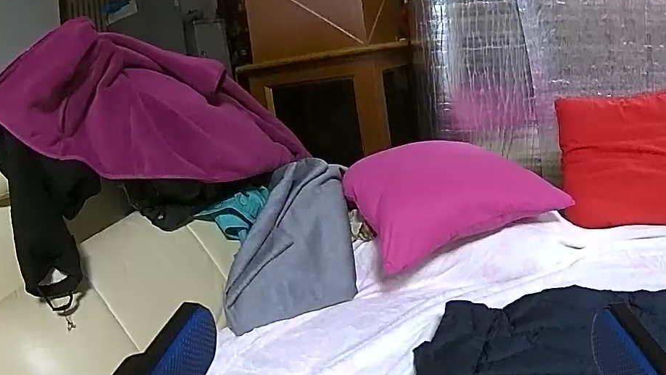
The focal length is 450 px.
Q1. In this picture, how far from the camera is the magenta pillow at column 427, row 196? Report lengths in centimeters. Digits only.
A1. 82.8

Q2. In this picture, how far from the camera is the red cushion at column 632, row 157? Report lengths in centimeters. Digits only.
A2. 102.7

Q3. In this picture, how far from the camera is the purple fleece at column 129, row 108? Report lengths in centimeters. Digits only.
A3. 68.2

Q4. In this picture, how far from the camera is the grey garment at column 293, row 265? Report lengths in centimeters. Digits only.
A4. 84.4

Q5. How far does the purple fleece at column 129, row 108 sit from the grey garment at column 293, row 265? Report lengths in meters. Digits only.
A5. 0.433

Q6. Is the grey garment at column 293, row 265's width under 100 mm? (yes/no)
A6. no

